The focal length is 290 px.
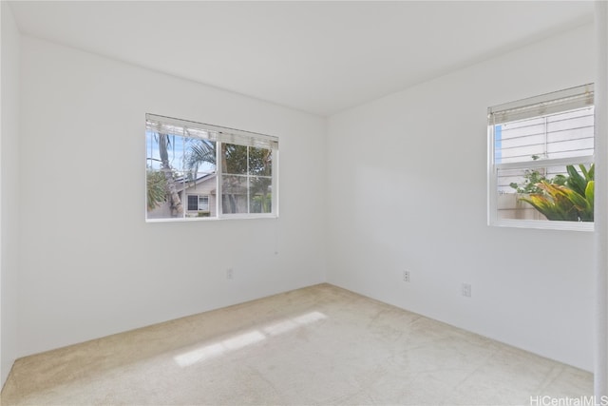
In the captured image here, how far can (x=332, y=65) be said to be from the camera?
270cm

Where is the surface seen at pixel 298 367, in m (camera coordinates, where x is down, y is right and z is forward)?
(1.19, -0.04, 2.09)

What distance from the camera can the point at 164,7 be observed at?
1.91 metres

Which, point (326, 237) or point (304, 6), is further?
point (326, 237)

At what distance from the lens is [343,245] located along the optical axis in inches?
159

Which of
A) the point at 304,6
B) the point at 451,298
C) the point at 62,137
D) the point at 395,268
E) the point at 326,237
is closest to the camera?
the point at 304,6

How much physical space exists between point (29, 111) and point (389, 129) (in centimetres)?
336

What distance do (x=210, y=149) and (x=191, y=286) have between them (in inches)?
59.6

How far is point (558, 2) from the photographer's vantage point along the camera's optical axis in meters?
1.88

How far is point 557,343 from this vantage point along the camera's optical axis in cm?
221

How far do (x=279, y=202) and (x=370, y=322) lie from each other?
70.9 inches

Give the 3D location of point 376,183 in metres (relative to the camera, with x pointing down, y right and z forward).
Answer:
(-0.25, 0.90, 3.58)

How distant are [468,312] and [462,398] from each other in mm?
1112

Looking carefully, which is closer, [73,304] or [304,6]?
[304,6]

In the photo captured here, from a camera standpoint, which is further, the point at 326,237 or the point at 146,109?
the point at 326,237

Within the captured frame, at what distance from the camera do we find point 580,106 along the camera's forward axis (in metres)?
2.15

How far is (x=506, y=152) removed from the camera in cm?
256

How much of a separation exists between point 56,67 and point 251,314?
2.80m

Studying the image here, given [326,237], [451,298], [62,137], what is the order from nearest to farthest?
[62,137] < [451,298] < [326,237]

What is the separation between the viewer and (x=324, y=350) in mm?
2322

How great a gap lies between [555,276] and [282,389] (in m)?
2.19

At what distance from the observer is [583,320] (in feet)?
6.86

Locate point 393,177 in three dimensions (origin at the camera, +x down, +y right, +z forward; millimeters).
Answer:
(-300, 1049, 3389)
